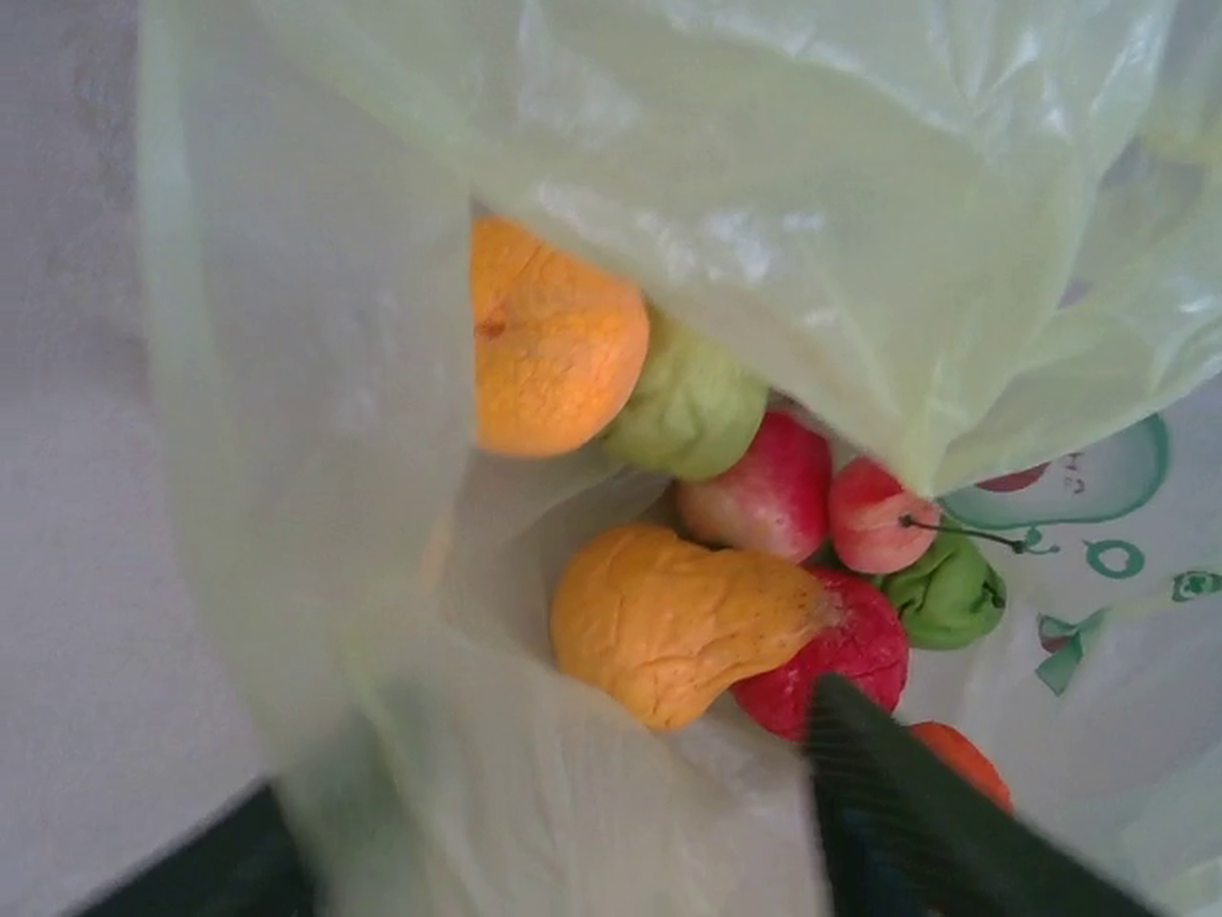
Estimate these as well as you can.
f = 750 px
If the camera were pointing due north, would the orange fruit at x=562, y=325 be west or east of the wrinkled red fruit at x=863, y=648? West
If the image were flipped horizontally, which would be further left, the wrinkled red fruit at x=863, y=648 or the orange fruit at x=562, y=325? The wrinkled red fruit
